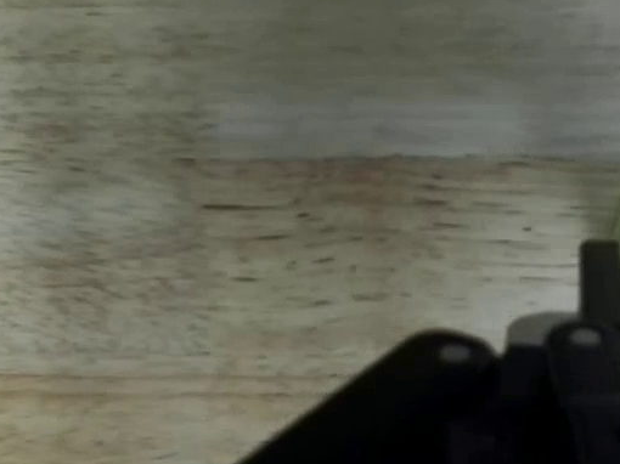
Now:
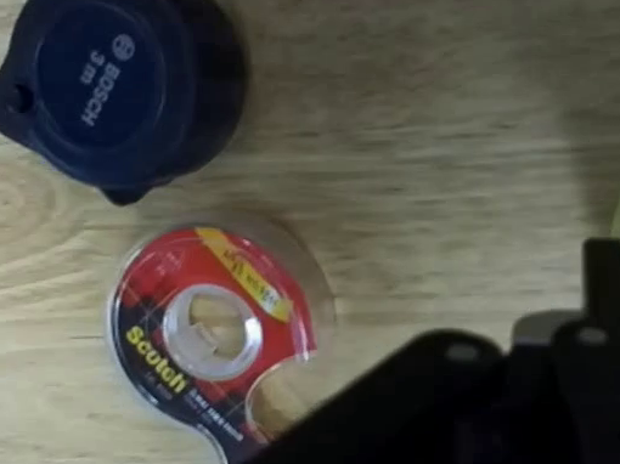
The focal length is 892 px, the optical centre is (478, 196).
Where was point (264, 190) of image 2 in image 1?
out of view
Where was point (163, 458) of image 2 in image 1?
out of view
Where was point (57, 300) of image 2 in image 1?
out of view
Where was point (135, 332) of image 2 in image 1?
out of view
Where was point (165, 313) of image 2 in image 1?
out of view
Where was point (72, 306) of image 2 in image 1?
out of view
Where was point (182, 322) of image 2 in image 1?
out of view
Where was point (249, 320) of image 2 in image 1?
out of view
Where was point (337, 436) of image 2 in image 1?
on the gripper
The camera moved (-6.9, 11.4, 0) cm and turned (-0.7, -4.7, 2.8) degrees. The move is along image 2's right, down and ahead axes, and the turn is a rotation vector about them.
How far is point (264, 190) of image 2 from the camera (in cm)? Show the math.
In image 1: out of view, so can't triangulate
Estimated depth ≈ 26.5 cm
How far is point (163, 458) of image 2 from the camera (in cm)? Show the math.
In image 1: out of view, so can't triangulate
Estimated depth ≈ 28.7 cm
